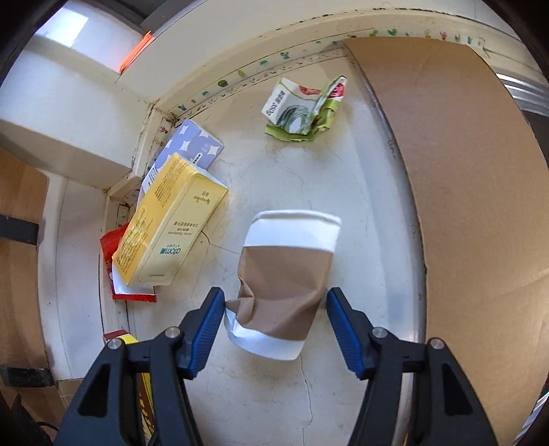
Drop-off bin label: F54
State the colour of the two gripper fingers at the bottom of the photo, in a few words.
black
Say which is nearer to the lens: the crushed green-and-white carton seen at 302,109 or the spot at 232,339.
The spot at 232,339, it seems.
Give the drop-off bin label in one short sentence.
The drop-off bin label is F54.
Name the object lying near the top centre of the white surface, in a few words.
a small crumpled green-and-white packet
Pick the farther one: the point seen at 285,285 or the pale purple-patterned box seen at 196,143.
The pale purple-patterned box is further.
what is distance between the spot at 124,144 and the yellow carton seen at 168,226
13.6 centimetres
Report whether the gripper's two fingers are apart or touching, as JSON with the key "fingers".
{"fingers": "apart"}
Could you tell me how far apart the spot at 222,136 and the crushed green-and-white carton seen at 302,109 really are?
Around 7.9 centimetres.
